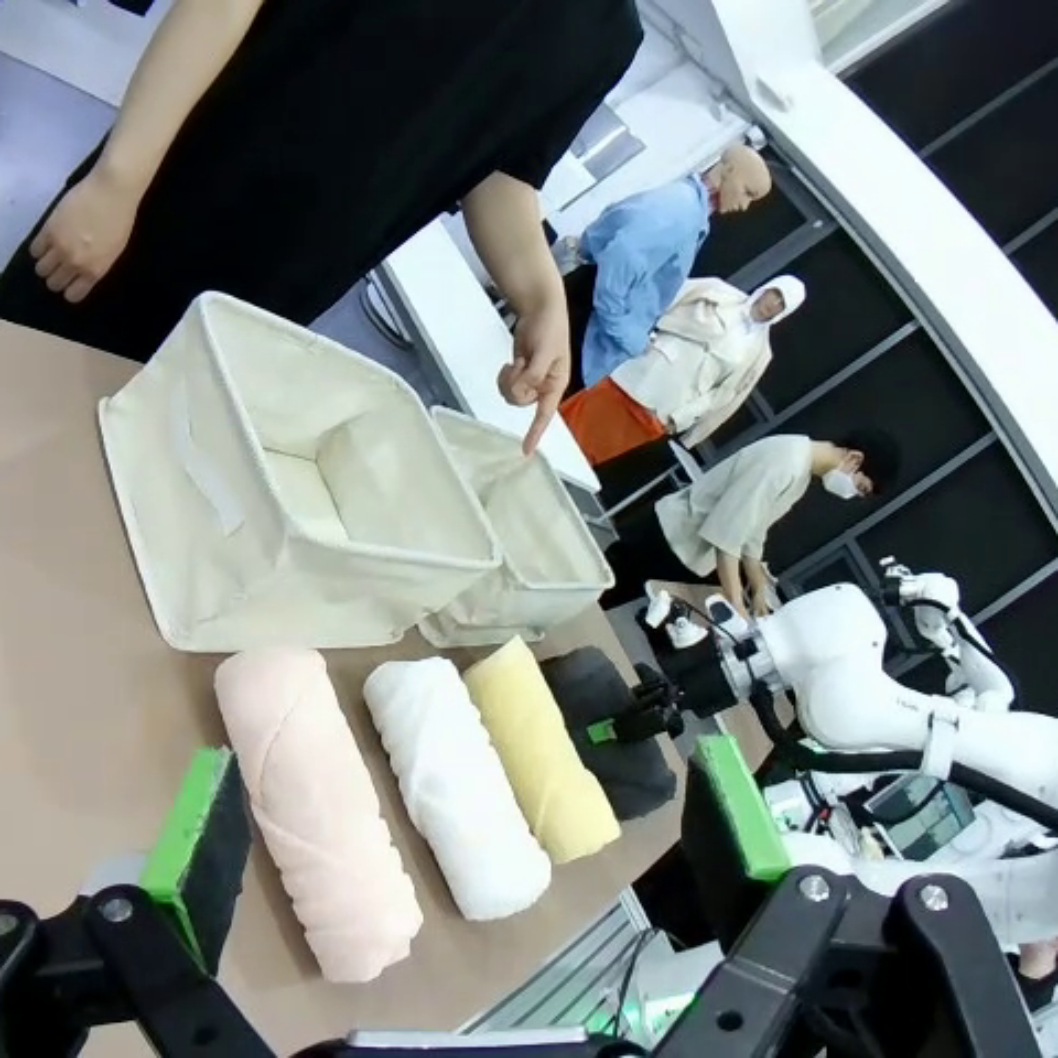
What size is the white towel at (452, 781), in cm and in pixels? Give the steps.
Real size ≈ 21.3 cm
Edges: (394, 662), (516, 911)
Size in pixels = √((516 − 394)² + (911 − 662)²) = 277 px
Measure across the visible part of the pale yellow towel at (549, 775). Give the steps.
Real size ≈ 20.6 cm
Edges: (488, 657), (589, 853)
Size in pixels = √((589 − 488)² + (853 − 657)²) = 220 px
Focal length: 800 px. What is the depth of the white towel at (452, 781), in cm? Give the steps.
Depth = focal length × real size ÷ size in pixels = 800 × 21.3 ÷ 277 = 61.5 cm
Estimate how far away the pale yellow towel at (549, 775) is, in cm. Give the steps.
Depth = focal length × real size ÷ size in pixels = 800 × 20.6 ÷ 220 = 74.9 cm
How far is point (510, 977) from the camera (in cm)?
57.4
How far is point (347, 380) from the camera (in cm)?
70.3
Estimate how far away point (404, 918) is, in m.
0.439
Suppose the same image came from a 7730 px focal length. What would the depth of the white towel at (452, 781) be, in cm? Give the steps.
Depth = focal length × real size ÷ size in pixels = 7730 × 21.3 ÷ 277 = 594.4 cm
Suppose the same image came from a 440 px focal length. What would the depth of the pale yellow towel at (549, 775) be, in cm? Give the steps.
Depth = focal length × real size ÷ size in pixels = 440 × 20.6 ÷ 220 = 41.2 cm
